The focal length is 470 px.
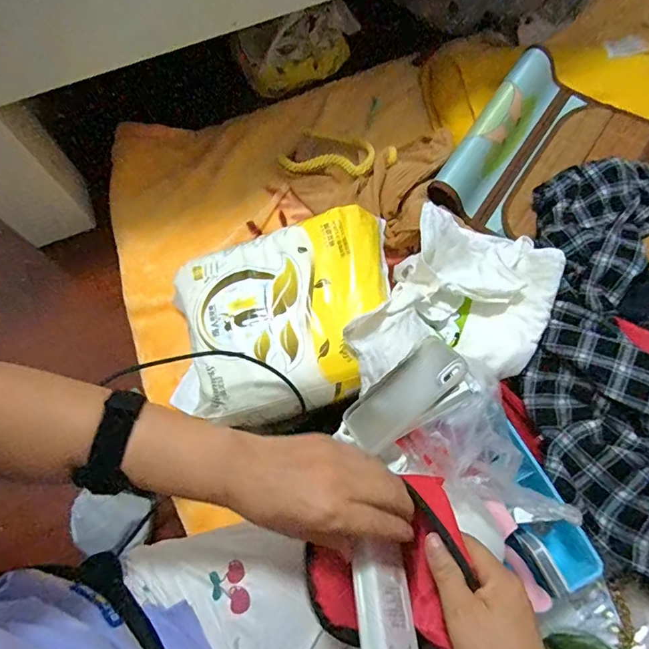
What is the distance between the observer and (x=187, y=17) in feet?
1.991

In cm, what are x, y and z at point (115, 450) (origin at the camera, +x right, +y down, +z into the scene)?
(-14.0, 8.4, 31.8)

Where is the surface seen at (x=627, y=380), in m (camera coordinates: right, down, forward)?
(0.368, 0.067, 0.571)

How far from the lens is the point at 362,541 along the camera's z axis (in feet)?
1.242

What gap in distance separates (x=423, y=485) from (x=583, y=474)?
0.290 meters

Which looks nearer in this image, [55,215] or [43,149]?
[43,149]

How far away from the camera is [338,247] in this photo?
1.945ft

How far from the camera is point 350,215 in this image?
0.597 metres

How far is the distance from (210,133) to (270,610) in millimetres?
794

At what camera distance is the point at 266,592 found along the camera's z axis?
40.6 cm

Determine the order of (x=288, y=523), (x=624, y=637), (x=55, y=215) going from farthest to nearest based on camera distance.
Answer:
(x=55, y=215), (x=624, y=637), (x=288, y=523)

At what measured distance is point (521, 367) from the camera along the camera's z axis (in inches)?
24.18

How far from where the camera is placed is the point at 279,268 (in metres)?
0.604

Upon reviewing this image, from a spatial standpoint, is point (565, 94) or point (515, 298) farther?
point (565, 94)

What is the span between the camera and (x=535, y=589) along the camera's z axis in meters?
0.522

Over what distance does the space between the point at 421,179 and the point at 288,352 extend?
0.378 meters

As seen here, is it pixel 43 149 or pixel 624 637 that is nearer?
pixel 624 637

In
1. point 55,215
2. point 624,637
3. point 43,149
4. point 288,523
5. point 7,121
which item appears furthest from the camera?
point 55,215

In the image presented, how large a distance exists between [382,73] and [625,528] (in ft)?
2.843

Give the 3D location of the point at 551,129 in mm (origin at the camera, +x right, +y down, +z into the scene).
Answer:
(387, -333, 794)

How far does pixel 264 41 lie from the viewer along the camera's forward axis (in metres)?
0.843

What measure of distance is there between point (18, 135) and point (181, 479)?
2.234 ft

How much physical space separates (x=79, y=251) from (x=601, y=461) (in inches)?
35.18
